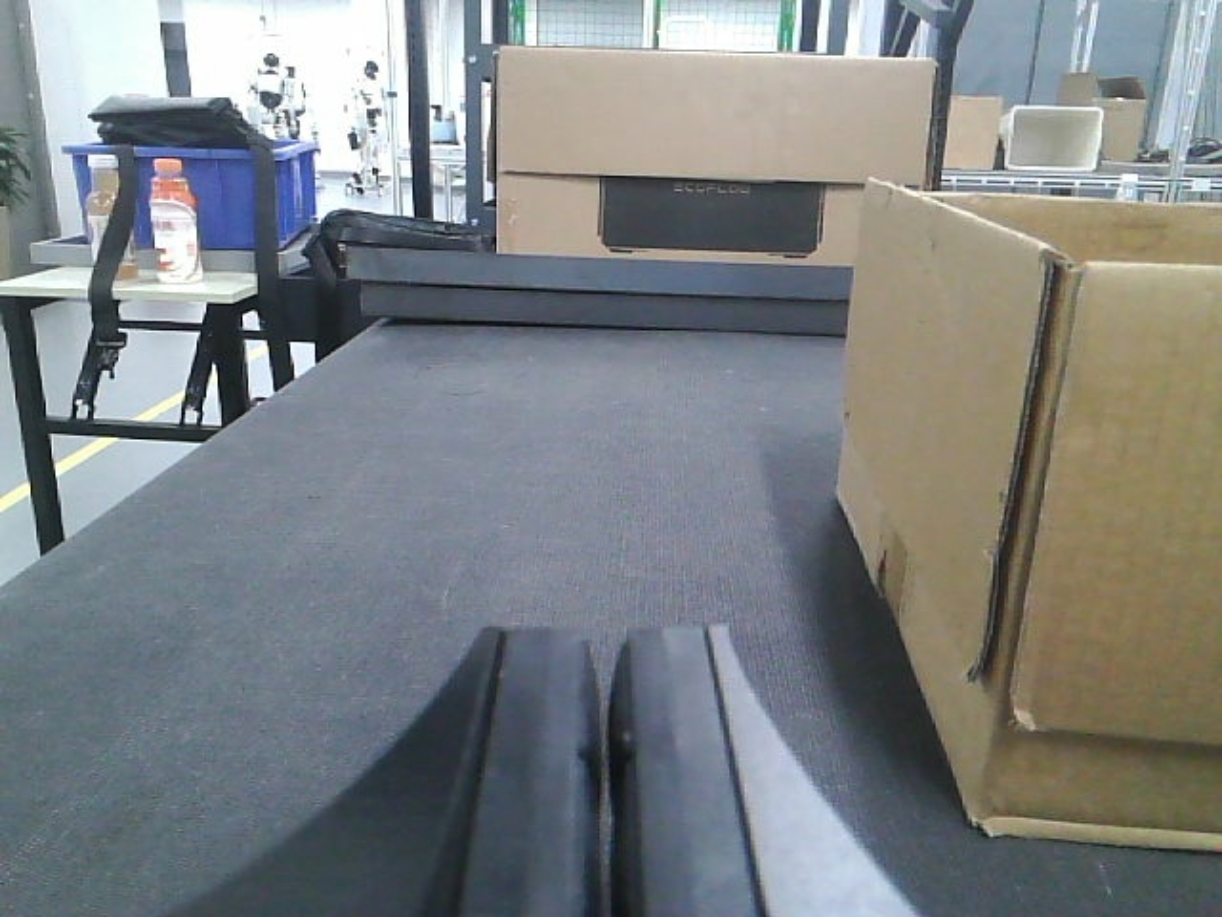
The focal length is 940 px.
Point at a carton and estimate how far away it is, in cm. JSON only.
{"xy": [1039, 514], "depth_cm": 27.8}
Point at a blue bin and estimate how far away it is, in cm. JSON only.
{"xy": [226, 199], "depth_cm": 138.8}
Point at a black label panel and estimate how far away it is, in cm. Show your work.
Location: (711, 216)
Edges: (600, 213), (819, 219)
Span in pixels = √((819 - 600)² + (219 - 213)²) = 219 px
Actual span ≈ 23.2 cm
Distance = focal length × actual span / span in pixels = 940 × 23.2 / 219 = 99.6 cm
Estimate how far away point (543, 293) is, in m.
1.001
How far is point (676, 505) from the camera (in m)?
0.571
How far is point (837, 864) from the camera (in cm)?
7.0
